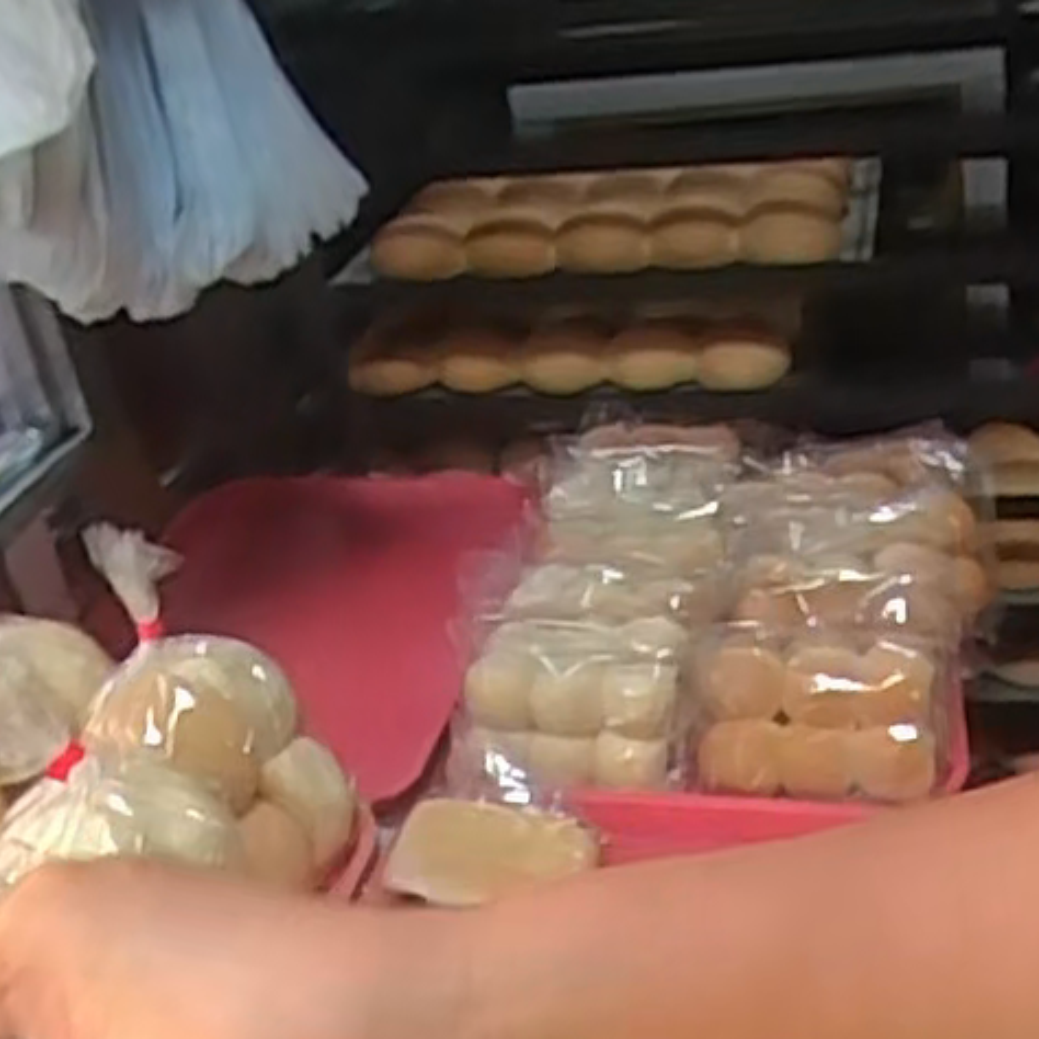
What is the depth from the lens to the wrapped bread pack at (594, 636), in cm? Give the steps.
Edges: (616, 424), (557, 804)
Actual span across the line of sight ≈ 24.7 cm
Span in pixels = √((616 - 557)² + (804 - 424)²) = 385 px
Focal length ≈ 1430 px
Distance = focal length × actual span / span in pixels = 1430 × 24.7 / 385 = 91.7 cm
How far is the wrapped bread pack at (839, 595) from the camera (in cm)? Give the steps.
Edges: (841, 441), (841, 799)
Actual span across the line of sight ≈ 22.2 cm
Span in pixels = 799 - 441 = 358 px
Distance = focal length × actual span / span in pixels = 1430 × 22.2 / 358 = 88.7 cm
